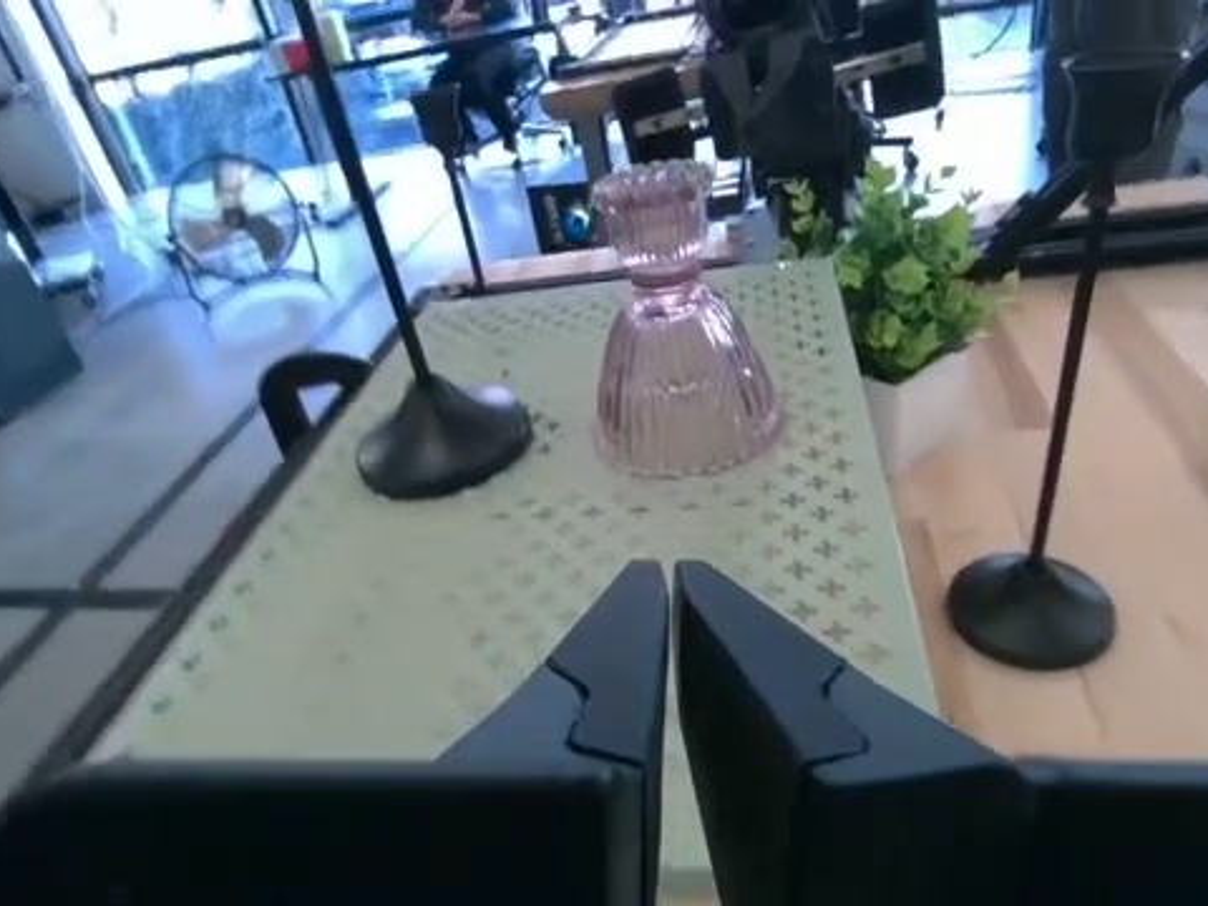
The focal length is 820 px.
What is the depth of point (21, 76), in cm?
409.5
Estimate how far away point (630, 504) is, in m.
0.27
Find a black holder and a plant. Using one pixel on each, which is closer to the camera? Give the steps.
Black holder: at (454, 436), depth ≈ 30.3 cm
Plant: at (902, 250), depth ≈ 40.9 cm
Depths: 30.3 < 40.9
Answer: black holder
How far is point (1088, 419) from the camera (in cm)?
49.3
